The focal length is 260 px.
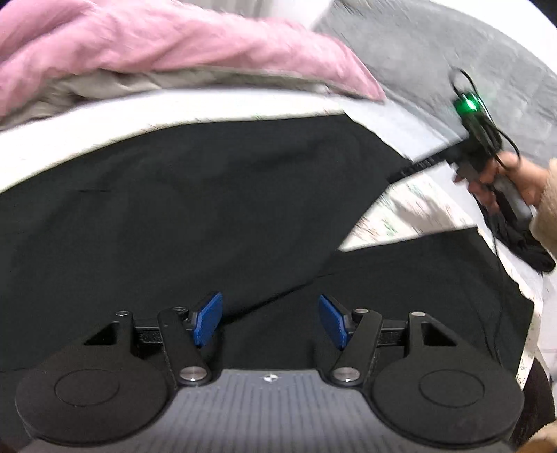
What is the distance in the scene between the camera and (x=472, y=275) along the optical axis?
291mm

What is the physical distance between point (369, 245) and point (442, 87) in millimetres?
1037

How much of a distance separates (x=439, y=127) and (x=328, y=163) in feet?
2.716

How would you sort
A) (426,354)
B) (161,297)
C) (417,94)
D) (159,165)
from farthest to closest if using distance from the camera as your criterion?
(417,94) → (159,165) → (161,297) → (426,354)

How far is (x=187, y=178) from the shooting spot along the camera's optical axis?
27.8cm

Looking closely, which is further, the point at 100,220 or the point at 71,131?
the point at 71,131

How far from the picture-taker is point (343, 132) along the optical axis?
502 millimetres

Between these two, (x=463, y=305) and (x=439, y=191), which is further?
(x=439, y=191)

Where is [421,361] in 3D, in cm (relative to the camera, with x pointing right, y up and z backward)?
(4.3, -3.6, -5.9)

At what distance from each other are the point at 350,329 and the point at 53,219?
0.281 meters

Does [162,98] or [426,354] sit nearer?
[426,354]

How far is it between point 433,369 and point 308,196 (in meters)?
0.263

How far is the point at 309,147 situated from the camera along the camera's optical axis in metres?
0.406

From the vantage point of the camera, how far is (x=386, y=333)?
0.089 meters

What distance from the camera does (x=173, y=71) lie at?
458mm

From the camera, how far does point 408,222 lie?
329 mm

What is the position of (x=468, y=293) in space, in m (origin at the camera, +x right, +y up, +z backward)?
(0.259, -0.075, -0.263)

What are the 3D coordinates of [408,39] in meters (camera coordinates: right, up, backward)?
(0.663, 0.959, -0.842)

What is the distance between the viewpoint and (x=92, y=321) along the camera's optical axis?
14.4 centimetres

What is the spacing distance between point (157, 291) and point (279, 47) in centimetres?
66.9

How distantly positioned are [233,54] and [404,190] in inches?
19.10

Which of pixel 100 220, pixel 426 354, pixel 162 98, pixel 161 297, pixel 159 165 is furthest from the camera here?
pixel 162 98

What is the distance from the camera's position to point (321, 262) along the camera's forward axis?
23.8 cm
